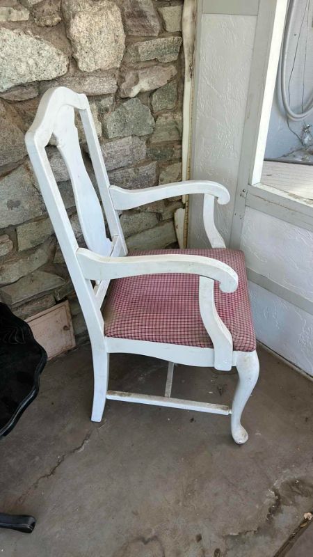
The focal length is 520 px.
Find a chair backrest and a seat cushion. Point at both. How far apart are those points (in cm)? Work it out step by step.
Chair backrest: pixel (81, 185), depth ≈ 151.6 cm
Seat cushion: pixel (179, 305), depth ≈ 154.2 cm
Gap across the image ≈ 45.1 cm
Depth gap = 154.2 - 151.6 = 2.6 cm
Straight-line distance = sqrt(gap across the image^2 + depth gap^2) = sqrt(45.1^2 + 2.6^2) = 45.2 cm
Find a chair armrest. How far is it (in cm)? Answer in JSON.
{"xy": [155, 266], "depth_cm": 132.7}
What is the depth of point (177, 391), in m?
1.883
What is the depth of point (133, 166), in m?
1.880
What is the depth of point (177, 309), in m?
1.530
